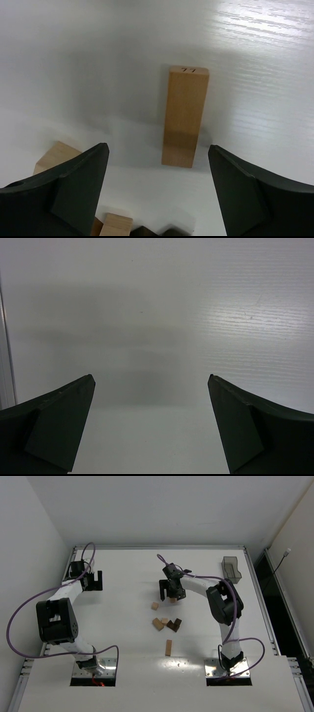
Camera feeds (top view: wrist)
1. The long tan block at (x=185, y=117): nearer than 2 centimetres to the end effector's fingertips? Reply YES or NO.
NO
